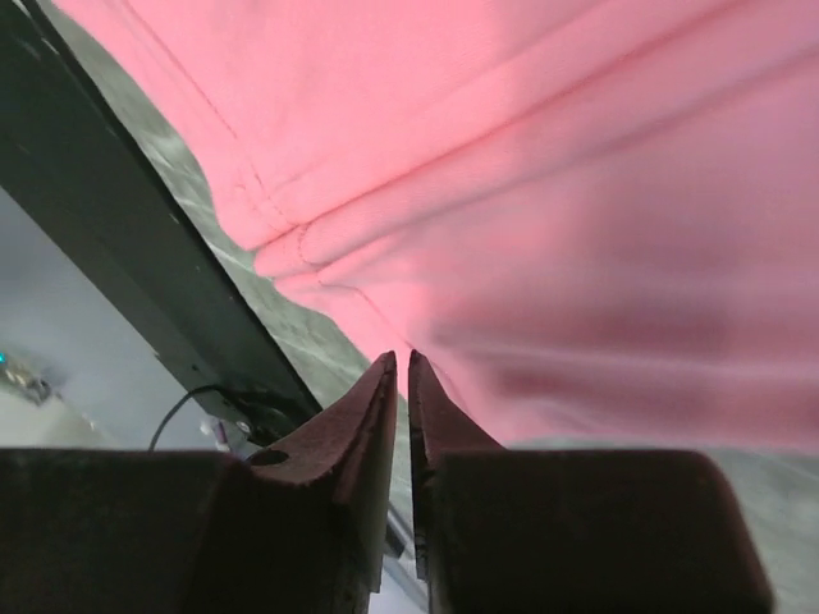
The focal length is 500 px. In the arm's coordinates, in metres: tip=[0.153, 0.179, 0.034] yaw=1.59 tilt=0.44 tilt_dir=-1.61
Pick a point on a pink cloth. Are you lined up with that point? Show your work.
Pink cloth: at (556, 197)
Going straight down, the gripper lands at: (430, 318)
Error right in the image ≈ 0.029 m
Error up in the image ≈ 0.052 m
Image right, in the arm's axes = (cos(yaw), sin(yaw)) = (cos(1.59), sin(1.59)) = (-0.019, 1.000)
Image up, in the arm's axes = (-sin(yaw), cos(yaw)) = (-1.000, -0.019)
Move = error right × image right + error up × image up = 0.029 × (-0.019, 1.000) + 0.052 × (-1.000, -0.019) = (-0.053, 0.028) m
Goal = tip + move = (0.153, 0.179) + (-0.053, 0.028) = (0.100, 0.207) m
Distance to move = √((-0.053)² + 0.028²) = 0.060 m
Lined up (within 0.02 m)? 0.060 ≥ 0.02, so no
